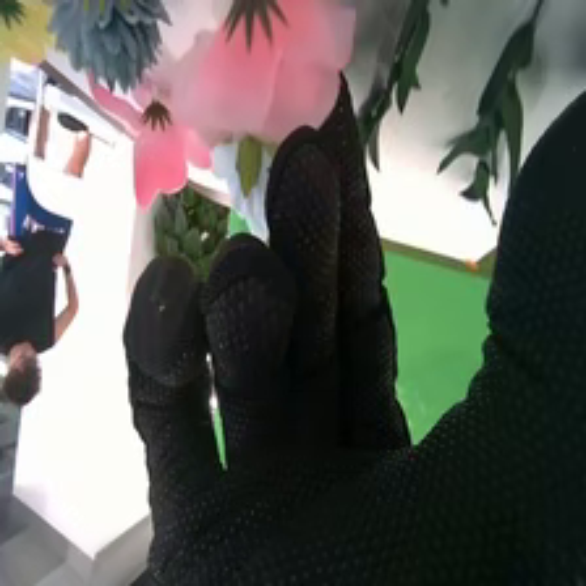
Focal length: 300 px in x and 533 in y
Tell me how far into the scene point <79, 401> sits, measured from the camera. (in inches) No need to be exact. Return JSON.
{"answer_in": 107}

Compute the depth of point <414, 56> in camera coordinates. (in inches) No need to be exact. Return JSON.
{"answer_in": 4}

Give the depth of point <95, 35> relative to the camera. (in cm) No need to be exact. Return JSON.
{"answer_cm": 9}

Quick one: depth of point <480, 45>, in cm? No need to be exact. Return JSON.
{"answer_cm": 9}

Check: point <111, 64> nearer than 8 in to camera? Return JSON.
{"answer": true}

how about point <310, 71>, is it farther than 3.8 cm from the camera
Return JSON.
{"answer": true}

